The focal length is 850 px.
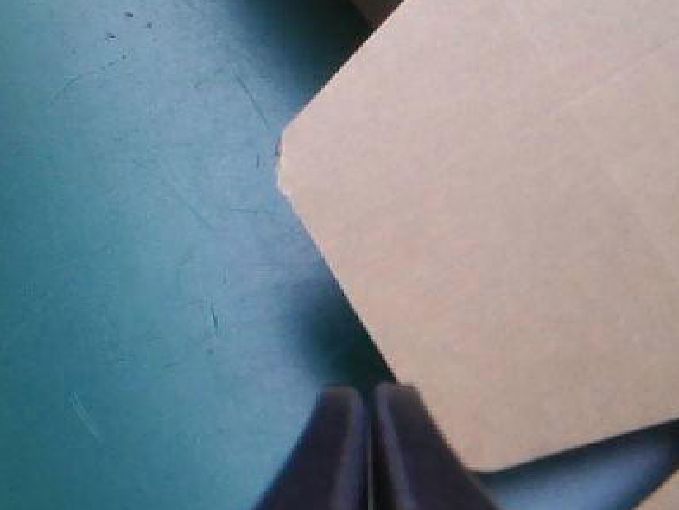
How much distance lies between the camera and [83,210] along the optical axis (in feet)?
1.11

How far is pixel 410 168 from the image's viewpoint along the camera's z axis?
0.26 m

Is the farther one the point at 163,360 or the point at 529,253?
the point at 163,360

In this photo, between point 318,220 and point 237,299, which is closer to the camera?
point 318,220

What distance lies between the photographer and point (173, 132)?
1.170 feet

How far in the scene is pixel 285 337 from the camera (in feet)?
1.05

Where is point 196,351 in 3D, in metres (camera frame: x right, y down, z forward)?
(-0.052, 0.035, 0.316)

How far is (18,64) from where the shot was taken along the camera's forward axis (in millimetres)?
368

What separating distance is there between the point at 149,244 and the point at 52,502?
0.10m

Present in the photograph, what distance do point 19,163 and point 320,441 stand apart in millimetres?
284

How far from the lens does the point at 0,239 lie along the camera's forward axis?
333 mm

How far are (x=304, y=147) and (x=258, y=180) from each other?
0.09 metres

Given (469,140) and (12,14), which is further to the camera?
(12,14)

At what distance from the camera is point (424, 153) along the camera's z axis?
257 millimetres

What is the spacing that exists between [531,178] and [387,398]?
0.15 m

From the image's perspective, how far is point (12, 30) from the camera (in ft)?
1.23

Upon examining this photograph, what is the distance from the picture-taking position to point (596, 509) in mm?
298

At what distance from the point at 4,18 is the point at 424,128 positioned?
0.723 feet

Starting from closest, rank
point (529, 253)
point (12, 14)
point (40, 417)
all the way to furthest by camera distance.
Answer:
1. point (529, 253)
2. point (40, 417)
3. point (12, 14)

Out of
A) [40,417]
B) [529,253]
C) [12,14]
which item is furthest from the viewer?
[12,14]

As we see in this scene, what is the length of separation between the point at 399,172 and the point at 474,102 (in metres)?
0.03

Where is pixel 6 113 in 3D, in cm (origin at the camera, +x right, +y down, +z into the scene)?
(-13.8, -5.9, 35.7)

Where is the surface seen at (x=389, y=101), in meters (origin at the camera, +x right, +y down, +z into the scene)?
(0.016, -0.048, 0.262)
